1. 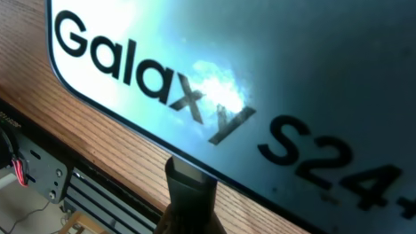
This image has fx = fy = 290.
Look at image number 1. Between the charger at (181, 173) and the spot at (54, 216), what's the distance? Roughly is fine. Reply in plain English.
They're about 84 inches apart.
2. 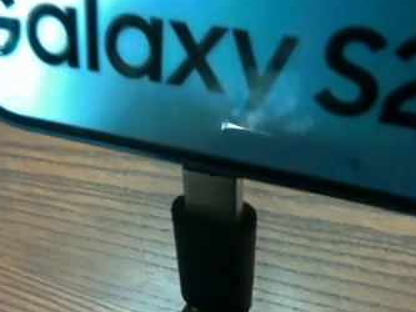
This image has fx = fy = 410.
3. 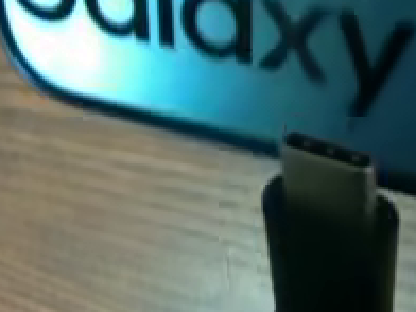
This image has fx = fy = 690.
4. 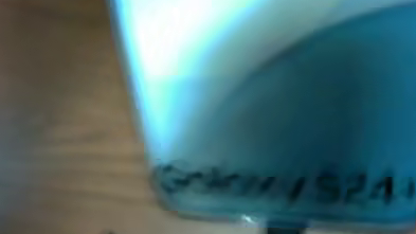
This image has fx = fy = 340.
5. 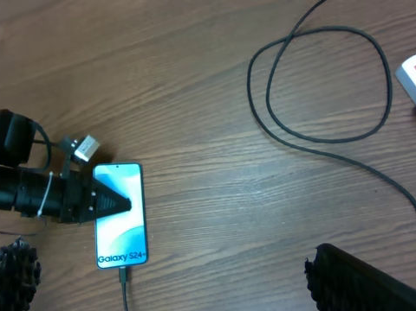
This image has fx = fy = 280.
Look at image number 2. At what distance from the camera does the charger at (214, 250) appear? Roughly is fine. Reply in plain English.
3 inches.
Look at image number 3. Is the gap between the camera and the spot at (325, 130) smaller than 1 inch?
No
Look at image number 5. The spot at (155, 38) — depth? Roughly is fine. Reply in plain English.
Looks like 20 inches.
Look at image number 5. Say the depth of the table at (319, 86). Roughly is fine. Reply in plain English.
Roughly 17 inches from the viewpoint.
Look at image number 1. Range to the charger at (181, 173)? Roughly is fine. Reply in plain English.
Maybe 3 inches.
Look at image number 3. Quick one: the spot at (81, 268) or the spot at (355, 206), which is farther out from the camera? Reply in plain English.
The spot at (81, 268) is deeper.
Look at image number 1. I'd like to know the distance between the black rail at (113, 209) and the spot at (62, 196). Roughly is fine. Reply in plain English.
roughly 3 inches
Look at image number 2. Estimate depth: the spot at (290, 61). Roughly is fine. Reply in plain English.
I'd say 2 inches.
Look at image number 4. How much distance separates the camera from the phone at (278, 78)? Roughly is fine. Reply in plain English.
Maybe 3 inches.
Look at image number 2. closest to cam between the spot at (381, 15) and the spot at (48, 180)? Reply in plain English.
The spot at (381, 15) is closer to the camera.
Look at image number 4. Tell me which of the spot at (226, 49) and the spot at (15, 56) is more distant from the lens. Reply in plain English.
The spot at (15, 56) lies farther out.
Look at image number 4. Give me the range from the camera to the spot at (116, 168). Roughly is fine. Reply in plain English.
Estimated at 12 inches.
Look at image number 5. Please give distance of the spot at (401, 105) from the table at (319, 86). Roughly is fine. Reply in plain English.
Roughly 4 inches.
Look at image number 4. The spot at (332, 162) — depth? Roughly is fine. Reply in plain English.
Roughly 3 inches.
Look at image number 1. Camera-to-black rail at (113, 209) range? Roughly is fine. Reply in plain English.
13 inches.
